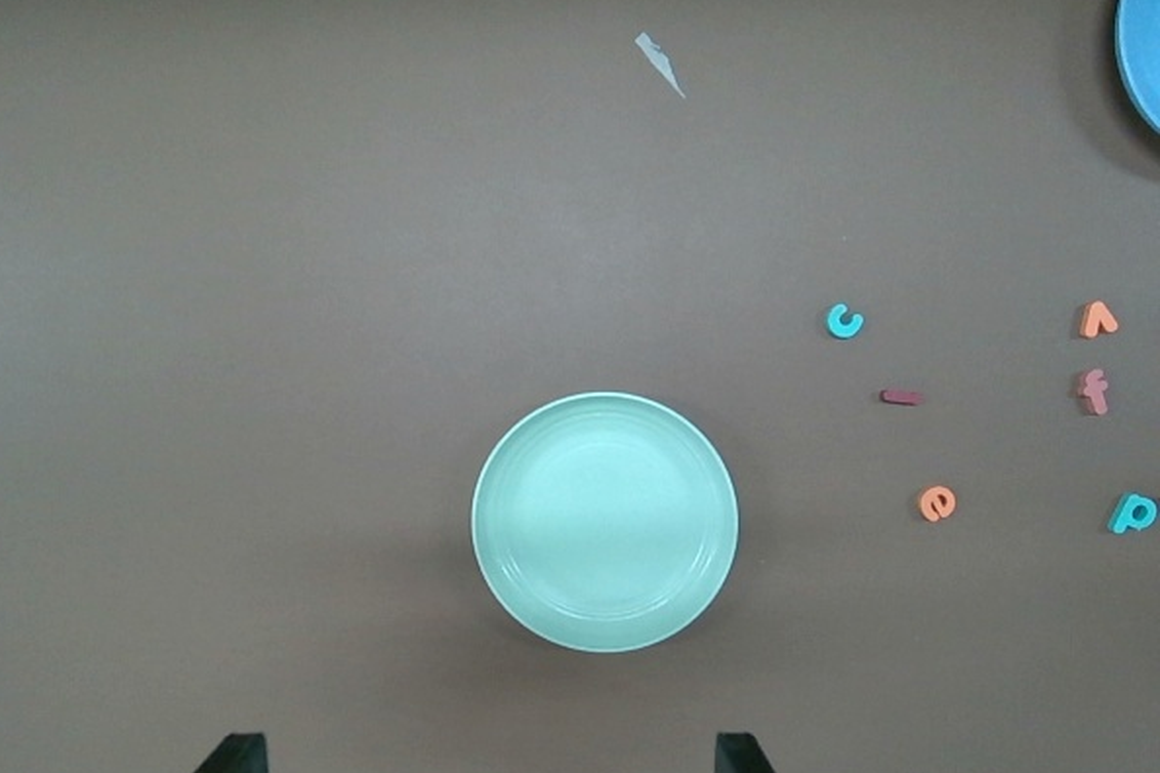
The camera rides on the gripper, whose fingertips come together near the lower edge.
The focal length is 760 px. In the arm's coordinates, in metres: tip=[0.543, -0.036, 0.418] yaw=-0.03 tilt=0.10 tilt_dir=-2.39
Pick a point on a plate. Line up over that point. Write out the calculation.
Plate: pixel (606, 512)
Going straight down, the gripper lands at: (566, 458)
Error right in the image ≈ 0.029 m
Error up in the image ≈ -0.041 m
Image right, in the arm's axes = (cos(yaw), sin(yaw)) = (cos(-0.03), sin(-0.03)) = (1.000, -0.030)
Image up, in the arm's axes = (-sin(yaw), cos(yaw)) = (0.030, 1.000)
Move = error right × image right + error up × image up = 0.029 × (1.000, -0.030) + (-0.041) × (0.030, 1.000) = (0.028, -0.042) m
Target = tip + move = (0.543, -0.036) + (0.028, -0.042) = (0.571, -0.078) m
Length of the move = √(0.028² + (-0.042)²) = 0.050 m
Already lined up (within 0.02 m)? 0.050 ≥ 0.02, so no
